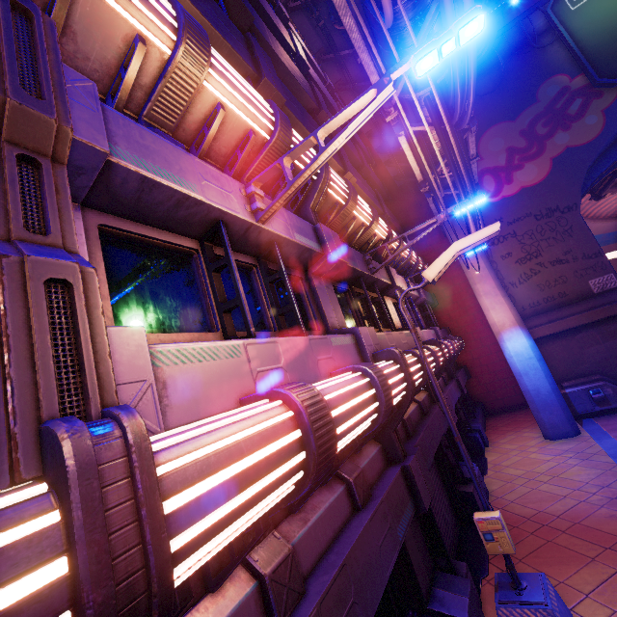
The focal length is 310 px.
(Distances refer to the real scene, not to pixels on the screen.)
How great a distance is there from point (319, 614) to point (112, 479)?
8.05 feet

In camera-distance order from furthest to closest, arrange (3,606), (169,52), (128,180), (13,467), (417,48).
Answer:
(169,52), (417,48), (128,180), (13,467), (3,606)

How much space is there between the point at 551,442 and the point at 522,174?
12754 millimetres

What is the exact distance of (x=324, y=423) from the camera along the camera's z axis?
2596 millimetres

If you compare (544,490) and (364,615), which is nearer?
(364,615)

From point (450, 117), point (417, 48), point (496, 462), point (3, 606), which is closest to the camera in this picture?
point (3, 606)

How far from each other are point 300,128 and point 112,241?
7.60 m

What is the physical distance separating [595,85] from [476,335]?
42.5 ft

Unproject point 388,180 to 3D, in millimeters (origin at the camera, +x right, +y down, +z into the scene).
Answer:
(5535, -8889, 21469)

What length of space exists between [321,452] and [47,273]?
6.98ft

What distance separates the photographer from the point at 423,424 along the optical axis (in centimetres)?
748

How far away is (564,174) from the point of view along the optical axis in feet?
49.2

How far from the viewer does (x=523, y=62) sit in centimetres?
1606

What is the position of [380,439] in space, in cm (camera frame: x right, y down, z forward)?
(129, 235, 556)

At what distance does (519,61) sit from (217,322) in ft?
71.5

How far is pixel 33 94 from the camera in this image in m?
1.90

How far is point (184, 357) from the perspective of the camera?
249 cm

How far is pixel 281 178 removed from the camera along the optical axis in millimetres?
5922

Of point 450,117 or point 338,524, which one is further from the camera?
point 450,117

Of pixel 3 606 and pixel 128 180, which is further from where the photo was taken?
pixel 128 180

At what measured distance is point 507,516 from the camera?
26.3 ft

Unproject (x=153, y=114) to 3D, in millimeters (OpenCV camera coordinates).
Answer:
(-1923, -2414, 3834)

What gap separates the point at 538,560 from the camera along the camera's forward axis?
20.6ft
